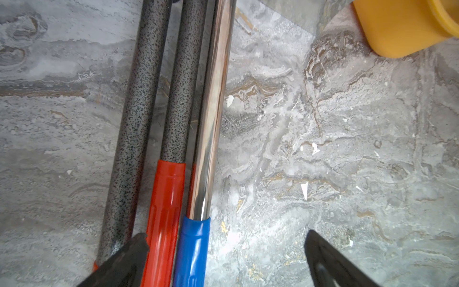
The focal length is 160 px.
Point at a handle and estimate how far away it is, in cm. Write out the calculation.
Location: (193, 241)
Edge pixels: (177, 250), (207, 254)
Apparent size = √((207 − 177)² + (254 − 250)²) = 30 px
Actual size ≈ 2.5 cm
Distance from the camera = focal length × actual size / apparent size = 160 × 2.5 / 30 = 13.3 cm
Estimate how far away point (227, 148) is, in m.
0.170
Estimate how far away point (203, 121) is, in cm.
14.3
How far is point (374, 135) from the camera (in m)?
0.217
